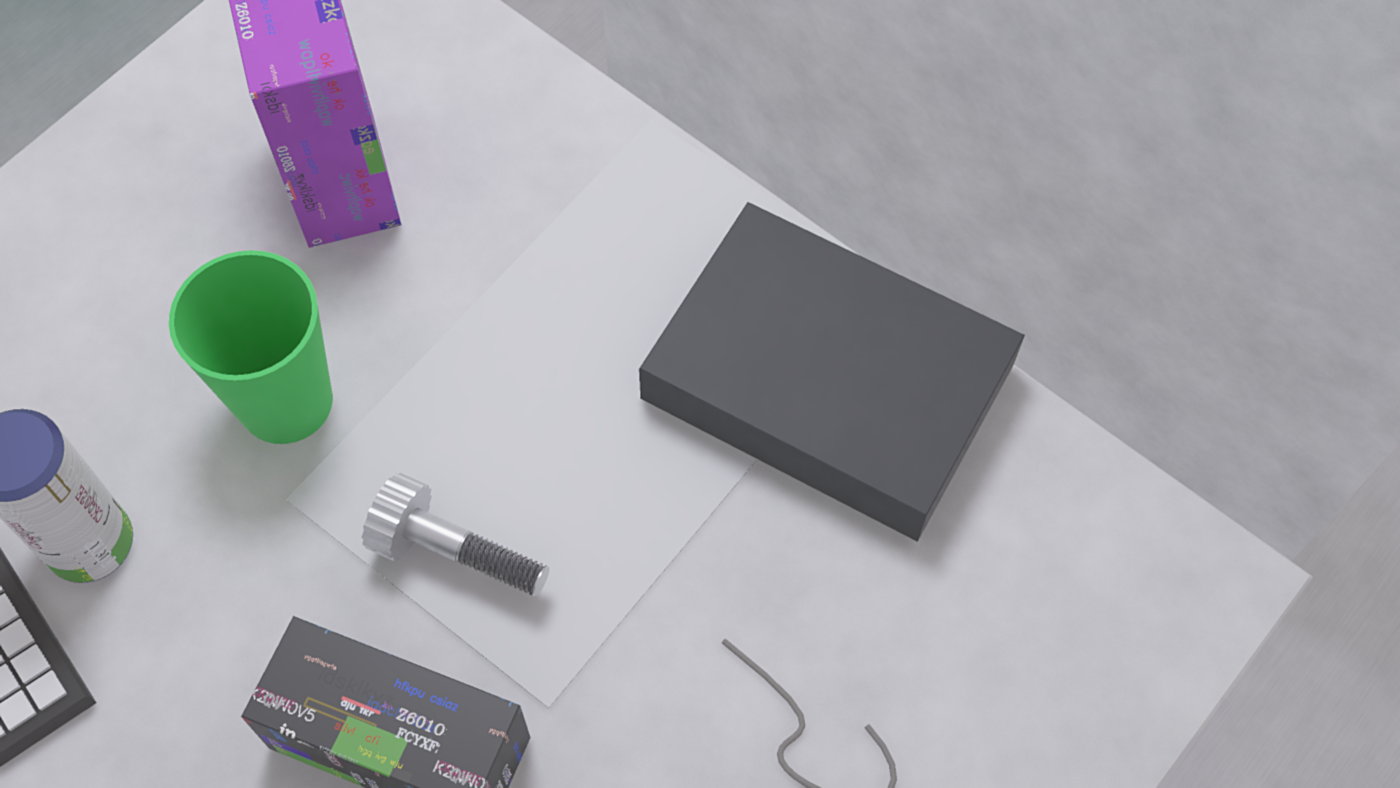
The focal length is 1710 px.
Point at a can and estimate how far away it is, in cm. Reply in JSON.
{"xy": [58, 500], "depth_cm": 90.9}
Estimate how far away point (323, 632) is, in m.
0.920
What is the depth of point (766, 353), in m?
1.023
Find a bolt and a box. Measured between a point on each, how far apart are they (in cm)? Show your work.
Bolt: pixel (414, 524), depth ≈ 98.4 cm
Box: pixel (316, 115), depth ≈ 98.6 cm
Difference across the image ≈ 24.2 cm
Depth difference = 98.6 - 98.4 = 0.2 cm
Straight-line distance = sqrt(difference across the image^2 + depth difference^2) = sqrt(24.2^2 + 0.2^2) = 24.2 cm
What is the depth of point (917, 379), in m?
1.016
